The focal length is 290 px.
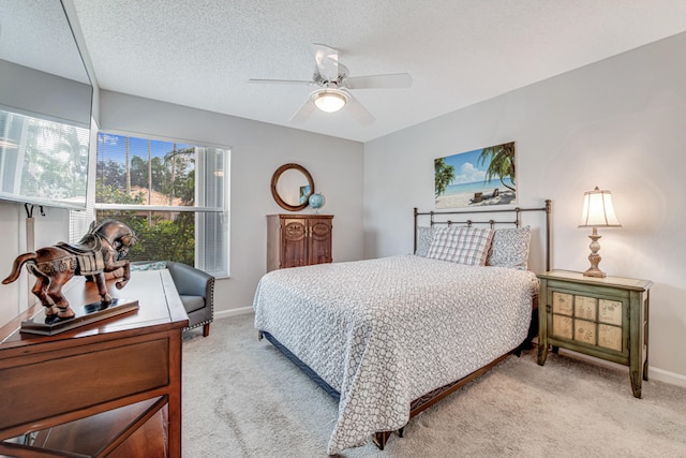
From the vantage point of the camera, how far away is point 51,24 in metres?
1.36

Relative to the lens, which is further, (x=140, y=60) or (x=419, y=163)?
(x=419, y=163)

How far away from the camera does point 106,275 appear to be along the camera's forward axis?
2.11 m

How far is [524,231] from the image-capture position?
2.93 metres

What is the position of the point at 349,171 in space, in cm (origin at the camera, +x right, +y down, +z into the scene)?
(12, -100, 502)

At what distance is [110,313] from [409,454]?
157 cm

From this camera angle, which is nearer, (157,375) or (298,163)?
(157,375)

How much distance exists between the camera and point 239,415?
1864 millimetres

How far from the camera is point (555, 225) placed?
2.88 meters

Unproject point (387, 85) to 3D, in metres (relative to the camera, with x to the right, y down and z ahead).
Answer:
(0.34, -1.09, 2.20)

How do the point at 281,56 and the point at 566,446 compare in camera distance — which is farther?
the point at 281,56

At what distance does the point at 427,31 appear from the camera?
2148mm

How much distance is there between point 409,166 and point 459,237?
4.86ft

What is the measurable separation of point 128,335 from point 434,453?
62.3 inches

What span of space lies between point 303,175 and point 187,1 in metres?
2.70

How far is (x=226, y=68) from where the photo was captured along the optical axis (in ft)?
8.71

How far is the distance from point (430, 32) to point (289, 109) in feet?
6.59

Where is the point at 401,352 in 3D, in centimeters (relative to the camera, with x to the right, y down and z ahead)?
(32, 68, 159)

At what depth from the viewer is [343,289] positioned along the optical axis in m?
2.04

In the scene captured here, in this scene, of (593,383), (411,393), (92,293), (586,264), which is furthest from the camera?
(586,264)

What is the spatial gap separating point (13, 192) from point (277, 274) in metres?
1.87

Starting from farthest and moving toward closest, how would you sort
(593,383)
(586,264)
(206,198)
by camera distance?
(206,198)
(586,264)
(593,383)

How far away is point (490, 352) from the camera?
2.21 m
